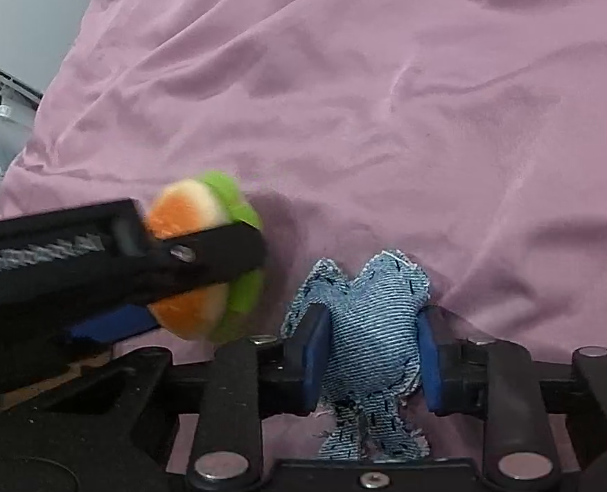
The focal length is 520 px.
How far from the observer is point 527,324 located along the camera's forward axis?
13.4cm

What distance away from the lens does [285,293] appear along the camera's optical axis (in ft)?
0.64

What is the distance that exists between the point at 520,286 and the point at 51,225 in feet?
0.40

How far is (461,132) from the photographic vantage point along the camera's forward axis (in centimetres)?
16.7

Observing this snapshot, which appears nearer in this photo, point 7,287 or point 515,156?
point 7,287

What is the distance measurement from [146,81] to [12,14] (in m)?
1.09

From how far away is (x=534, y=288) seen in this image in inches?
5.33

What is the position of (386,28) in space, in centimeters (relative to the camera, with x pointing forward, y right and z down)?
(20.0, 3.3, -9.0)

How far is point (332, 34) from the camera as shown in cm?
21.6

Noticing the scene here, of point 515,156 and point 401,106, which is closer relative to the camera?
point 515,156

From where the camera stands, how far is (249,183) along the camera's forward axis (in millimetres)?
224

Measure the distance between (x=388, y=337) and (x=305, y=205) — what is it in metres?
0.08

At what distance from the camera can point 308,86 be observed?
0.22 m

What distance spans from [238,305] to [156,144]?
0.462 feet

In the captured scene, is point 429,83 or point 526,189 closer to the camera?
point 526,189

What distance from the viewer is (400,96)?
0.617 feet

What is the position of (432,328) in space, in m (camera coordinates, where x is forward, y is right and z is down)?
(0.116, 0.029, 0.019)

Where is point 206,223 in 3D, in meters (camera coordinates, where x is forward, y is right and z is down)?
(0.179, -0.034, -0.007)

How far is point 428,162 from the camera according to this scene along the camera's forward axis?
17.2 cm

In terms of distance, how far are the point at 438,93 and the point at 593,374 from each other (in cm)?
12.7

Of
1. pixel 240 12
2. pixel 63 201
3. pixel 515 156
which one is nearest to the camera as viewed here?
pixel 515 156

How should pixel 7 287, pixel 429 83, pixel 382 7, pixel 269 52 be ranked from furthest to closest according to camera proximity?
1. pixel 269 52
2. pixel 382 7
3. pixel 429 83
4. pixel 7 287

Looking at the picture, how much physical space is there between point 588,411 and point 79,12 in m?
1.42
